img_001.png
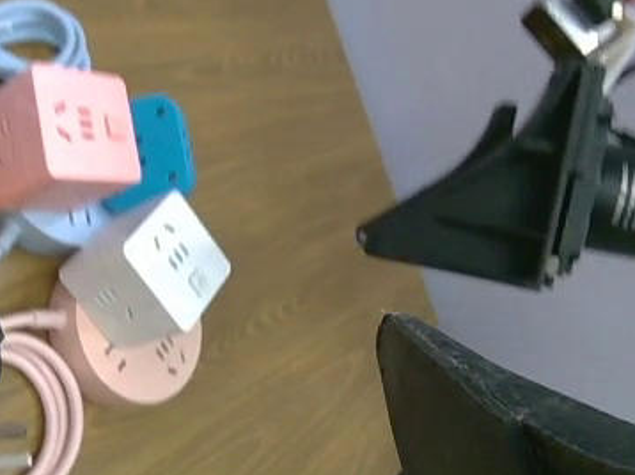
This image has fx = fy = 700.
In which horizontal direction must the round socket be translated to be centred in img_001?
Right
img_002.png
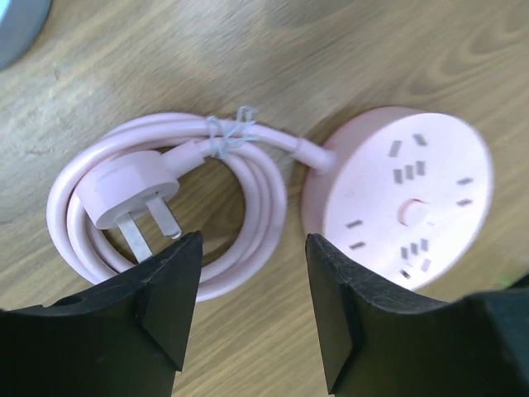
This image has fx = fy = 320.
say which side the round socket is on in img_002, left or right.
Right
